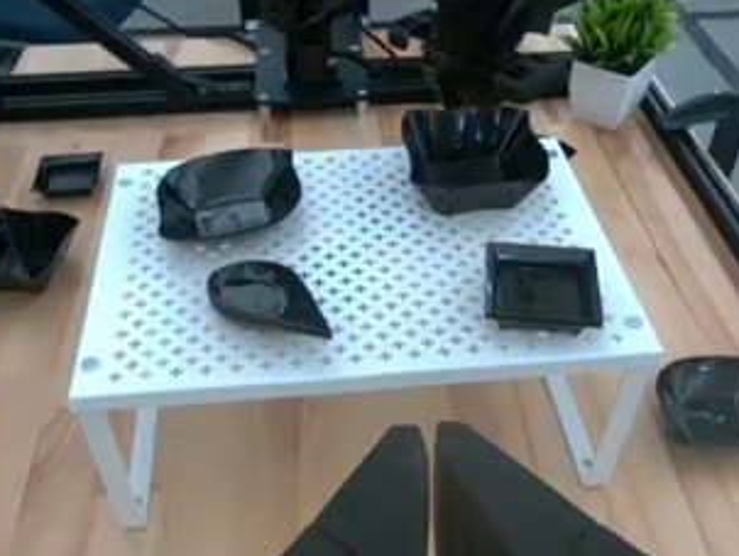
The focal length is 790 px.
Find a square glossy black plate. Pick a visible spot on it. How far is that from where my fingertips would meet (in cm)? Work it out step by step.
Where the fingertips would meet: at (434, 454), depth ≈ 10.9 cm
Square glossy black plate: at (544, 290), depth ≈ 44.1 cm
Ahead = object depth - fingertip depth = 44.1 - 10.9 = 33.2 cm
Right of the fingertips ≈ 9.4 cm
Down from the fingertips ≈ -3.5 cm
Total distance = √(ahead² + right² + down²) = √(33.2² + 9.4² + (-3.5)²) = 34.7 cm
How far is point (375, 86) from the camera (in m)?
0.88
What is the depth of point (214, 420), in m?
0.56
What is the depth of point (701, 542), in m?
0.49
